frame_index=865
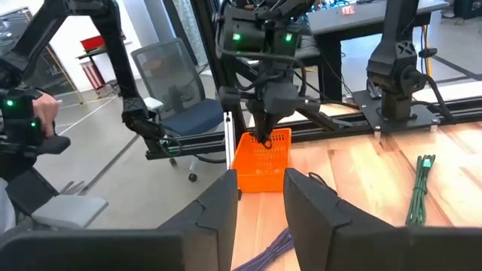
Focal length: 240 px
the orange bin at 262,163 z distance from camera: 0.54 meters.
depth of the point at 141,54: 1.90 meters.
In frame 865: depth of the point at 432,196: 0.38 meters.
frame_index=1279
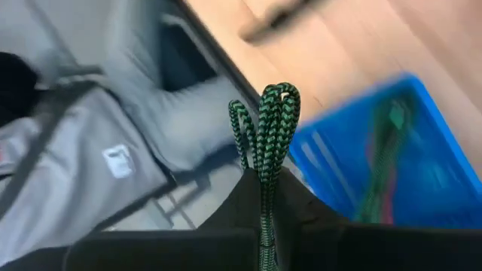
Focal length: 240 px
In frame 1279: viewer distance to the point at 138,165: 0.75 meters.
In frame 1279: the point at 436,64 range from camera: 0.19 meters.
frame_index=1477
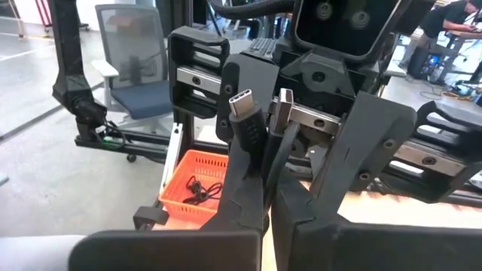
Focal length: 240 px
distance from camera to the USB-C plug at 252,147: 0.10 meters.
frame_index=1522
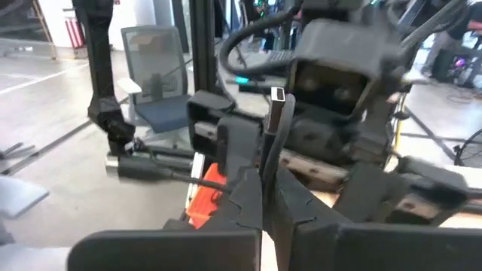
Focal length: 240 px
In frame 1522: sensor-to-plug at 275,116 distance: 0.09 meters.
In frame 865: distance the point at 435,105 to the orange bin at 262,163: 0.41 meters.
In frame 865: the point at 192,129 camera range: 1.79 meters.
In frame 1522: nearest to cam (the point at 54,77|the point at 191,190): The point at 191,190.
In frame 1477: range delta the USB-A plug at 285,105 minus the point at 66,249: -0.55 meters.
